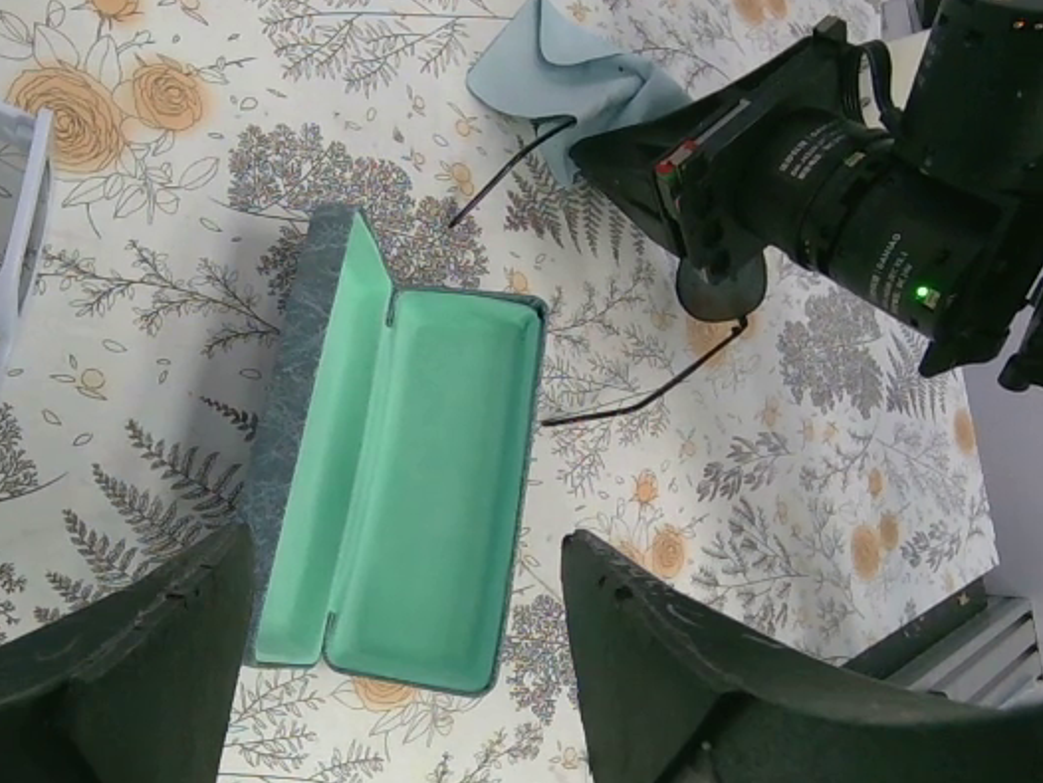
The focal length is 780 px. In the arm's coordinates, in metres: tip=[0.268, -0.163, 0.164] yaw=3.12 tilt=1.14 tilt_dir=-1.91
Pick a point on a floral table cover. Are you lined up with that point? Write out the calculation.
Floral table cover: pixel (800, 486)
Spot straight below the gripper: (164, 561)
Gap right in the picture ≈ 0.418 m
Gap up in the picture ≈ 0.060 m
Picture right, in the arm's axes = (cos(yaw), sin(yaw)) = (cos(3.12), sin(3.12)) = (-1.000, 0.022)
Picture up, in the arm's axes = (-sin(yaw), cos(yaw)) = (-0.022, -1.000)
Move = gap right × picture right + gap up × picture up = 0.418 × (-1.000, 0.022) + 0.060 × (-0.022, -1.000) = (-0.419, -0.051) m
Goal = tip + move = (0.268, -0.163) + (-0.419, -0.051) = (-0.151, -0.214) m
Distance to move = √((-0.419)² + (-0.051)²) = 0.422 m
Lined up (within 0.02 m)? 0.422 ≥ 0.02, so no
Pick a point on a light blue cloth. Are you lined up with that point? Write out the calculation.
Light blue cloth: pixel (544, 70)
Spot straight below the gripper: (164, 561)
Gap right in the picture ≈ 0.183 m
Gap up in the picture ≈ 0.267 m
Picture right, in the arm's axes = (cos(yaw), sin(yaw)) = (cos(3.12), sin(3.12)) = (-1.000, 0.022)
Picture up, in the arm's axes = (-sin(yaw), cos(yaw)) = (-0.022, -1.000)
Move = gap right × picture right + gap up × picture up = 0.183 × (-1.000, 0.022) + 0.267 × (-0.022, -1.000) = (-0.189, -0.263) m
Goal = tip + move = (0.268, -0.163) + (-0.189, -0.263) = (0.079, -0.426) m
Distance to move = √((-0.189)² + (-0.263)²) = 0.324 m
Lined up (within 0.02 m)? 0.324 ≥ 0.02, so no
